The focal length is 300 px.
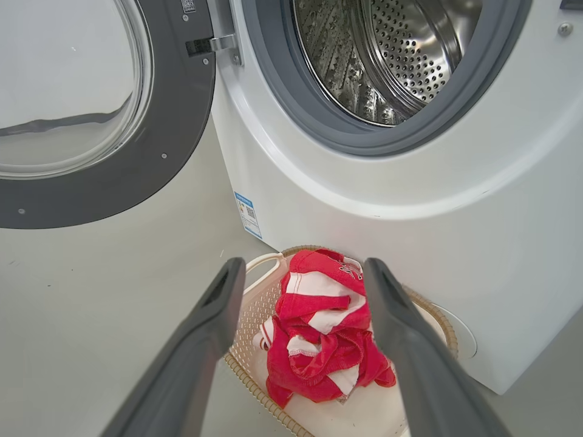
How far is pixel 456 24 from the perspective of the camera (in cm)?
56.8

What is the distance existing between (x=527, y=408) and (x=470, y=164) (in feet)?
1.251

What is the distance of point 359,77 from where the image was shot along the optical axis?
68.3 cm

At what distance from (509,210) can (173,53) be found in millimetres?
451

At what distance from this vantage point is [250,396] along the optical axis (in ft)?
1.487

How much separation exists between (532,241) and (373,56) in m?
0.578

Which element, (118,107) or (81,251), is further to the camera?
(81,251)

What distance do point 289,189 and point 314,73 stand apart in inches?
7.42

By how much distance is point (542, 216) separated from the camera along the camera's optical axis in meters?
0.254

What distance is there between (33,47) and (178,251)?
1.717ft

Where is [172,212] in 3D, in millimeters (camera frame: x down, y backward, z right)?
(-18, -944, -376)

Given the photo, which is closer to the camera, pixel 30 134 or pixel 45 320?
pixel 30 134

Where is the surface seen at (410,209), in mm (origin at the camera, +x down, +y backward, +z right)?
(-11, -366, 145)

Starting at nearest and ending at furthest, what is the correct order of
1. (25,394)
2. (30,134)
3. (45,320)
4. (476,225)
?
1. (476,225)
2. (30,134)
3. (25,394)
4. (45,320)

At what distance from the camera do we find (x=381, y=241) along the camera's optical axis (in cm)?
41.7

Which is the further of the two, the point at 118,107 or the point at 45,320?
the point at 45,320

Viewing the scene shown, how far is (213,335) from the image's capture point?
0.247 feet

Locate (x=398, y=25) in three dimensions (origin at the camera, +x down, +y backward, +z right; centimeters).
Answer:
(-40.3, -64.4, 22.4)

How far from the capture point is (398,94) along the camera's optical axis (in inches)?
26.87

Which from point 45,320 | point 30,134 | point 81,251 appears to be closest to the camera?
point 30,134

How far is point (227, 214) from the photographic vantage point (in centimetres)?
90.2

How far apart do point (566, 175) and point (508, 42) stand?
113 millimetres

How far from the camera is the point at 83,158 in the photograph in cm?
41.8
